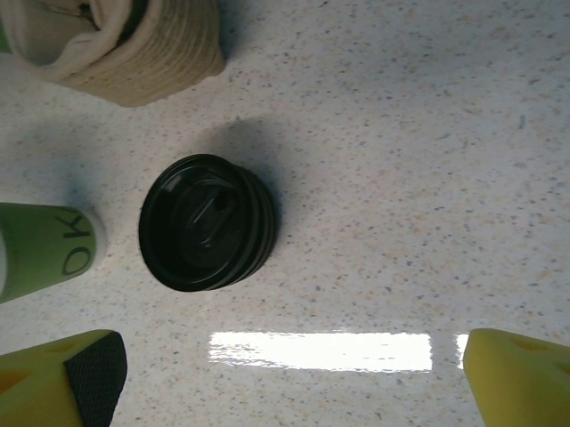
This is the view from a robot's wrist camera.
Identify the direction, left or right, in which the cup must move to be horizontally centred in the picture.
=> right
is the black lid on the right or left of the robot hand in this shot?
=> left
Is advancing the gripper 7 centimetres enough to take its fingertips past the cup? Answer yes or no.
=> No
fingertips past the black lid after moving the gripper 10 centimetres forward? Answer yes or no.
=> No
